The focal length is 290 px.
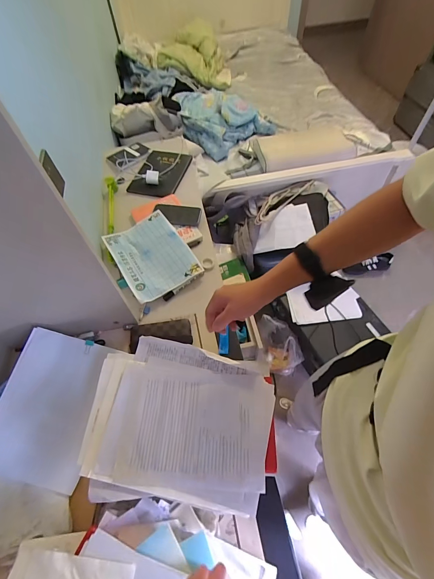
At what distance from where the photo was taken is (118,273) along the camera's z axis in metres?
0.84

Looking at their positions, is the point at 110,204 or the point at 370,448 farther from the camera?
the point at 110,204

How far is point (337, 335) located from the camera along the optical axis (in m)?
1.25

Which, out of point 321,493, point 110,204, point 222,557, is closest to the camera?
point 222,557

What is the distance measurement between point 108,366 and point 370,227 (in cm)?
55.9

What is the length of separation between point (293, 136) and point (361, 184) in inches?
22.28

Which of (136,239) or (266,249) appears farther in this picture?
(266,249)

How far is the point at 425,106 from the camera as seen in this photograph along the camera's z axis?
2.10m

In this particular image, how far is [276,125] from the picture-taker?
1.66 m

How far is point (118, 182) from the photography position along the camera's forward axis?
41.71 inches

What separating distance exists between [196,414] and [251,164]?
4.380ft

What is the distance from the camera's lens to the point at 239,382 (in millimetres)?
582

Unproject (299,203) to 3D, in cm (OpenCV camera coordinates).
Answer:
(40.0, -41.3, 138.1)

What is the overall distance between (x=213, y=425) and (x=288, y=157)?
4.826ft

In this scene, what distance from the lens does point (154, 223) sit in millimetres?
913

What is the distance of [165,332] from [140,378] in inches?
6.03

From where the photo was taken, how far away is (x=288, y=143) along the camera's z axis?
158.7 centimetres

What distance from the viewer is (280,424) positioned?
1.34 metres

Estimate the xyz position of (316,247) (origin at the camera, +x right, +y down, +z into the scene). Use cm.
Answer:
(15.2, -6.4, 43.7)

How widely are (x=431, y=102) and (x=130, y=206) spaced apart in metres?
2.31

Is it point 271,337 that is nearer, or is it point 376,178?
point 271,337

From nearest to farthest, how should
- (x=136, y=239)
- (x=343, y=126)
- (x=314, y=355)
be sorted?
1. (x=136, y=239)
2. (x=314, y=355)
3. (x=343, y=126)

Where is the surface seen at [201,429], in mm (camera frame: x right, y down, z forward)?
(-29, 267, 544)
